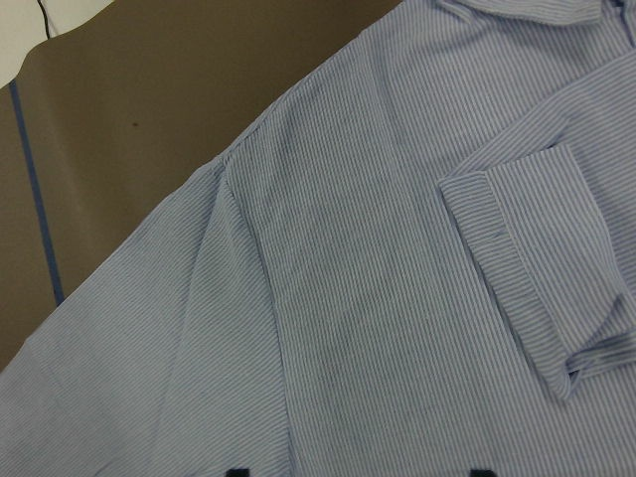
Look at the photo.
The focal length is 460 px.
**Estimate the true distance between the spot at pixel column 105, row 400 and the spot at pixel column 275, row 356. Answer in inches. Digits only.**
6.1

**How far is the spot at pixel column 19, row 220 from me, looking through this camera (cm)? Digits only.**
41.5

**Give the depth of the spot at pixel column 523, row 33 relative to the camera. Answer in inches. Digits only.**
10.5

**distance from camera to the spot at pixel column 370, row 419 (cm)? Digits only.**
27.5

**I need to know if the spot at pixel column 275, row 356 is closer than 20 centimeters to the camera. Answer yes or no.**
no

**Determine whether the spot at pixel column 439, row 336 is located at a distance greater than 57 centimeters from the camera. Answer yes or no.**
no

